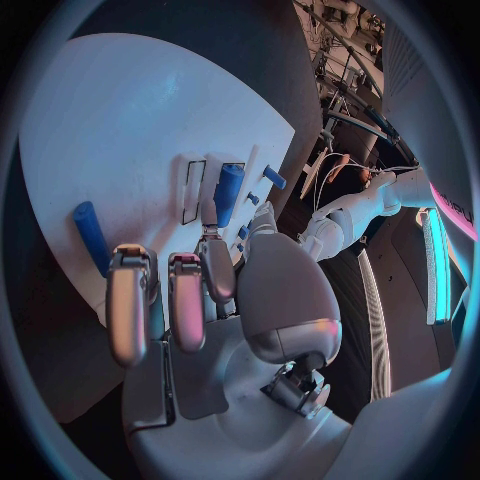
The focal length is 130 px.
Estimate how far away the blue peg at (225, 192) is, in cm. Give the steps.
True span ≈ 2.3 cm
Edge pixels: (215, 190), (236, 196)
Apparent span = √((236 − 215)² + (196 − 190)²) = 22 px
Depth = focal length × true span ÷ apparent span = 130 × 2.3 ÷ 22 = 13.6 cm
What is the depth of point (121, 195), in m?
0.07
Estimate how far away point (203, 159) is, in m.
0.11
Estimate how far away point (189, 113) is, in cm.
8.3
